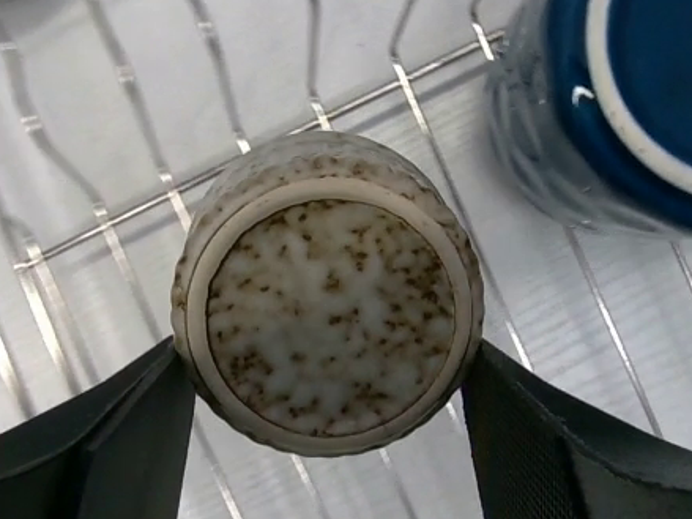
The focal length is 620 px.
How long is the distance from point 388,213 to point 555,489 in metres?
0.056

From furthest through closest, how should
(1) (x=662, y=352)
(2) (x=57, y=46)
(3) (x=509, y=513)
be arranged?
(2) (x=57, y=46)
(1) (x=662, y=352)
(3) (x=509, y=513)

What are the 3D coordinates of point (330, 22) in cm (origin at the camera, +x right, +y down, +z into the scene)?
(-0.6, -9.2, 24.2)

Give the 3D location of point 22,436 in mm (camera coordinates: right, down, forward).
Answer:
(-45, 25, 85)

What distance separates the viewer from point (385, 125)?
0.240 m

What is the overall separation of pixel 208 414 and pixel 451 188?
0.134 m

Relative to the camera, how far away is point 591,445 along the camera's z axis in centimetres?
8.2

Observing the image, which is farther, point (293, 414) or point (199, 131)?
point (199, 131)

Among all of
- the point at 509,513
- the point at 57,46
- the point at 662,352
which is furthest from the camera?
the point at 57,46

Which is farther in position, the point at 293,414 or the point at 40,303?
the point at 40,303

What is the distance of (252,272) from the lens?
0.394 ft

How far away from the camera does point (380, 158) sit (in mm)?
124

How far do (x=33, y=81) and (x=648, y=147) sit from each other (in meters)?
0.241

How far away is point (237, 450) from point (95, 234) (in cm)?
10.8

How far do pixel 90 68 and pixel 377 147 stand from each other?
0.175 m

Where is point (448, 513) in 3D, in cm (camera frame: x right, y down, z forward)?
(4.0, 10.0, 24.4)

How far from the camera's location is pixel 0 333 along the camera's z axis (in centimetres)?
26.4

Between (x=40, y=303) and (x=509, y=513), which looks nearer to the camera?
(x=509, y=513)

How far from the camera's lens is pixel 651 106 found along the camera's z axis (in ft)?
0.402

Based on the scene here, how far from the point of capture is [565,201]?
0.554 feet

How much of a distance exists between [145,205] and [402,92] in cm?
11.4

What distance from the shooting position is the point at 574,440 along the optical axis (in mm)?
83

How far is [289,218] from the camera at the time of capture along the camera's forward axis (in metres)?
0.118
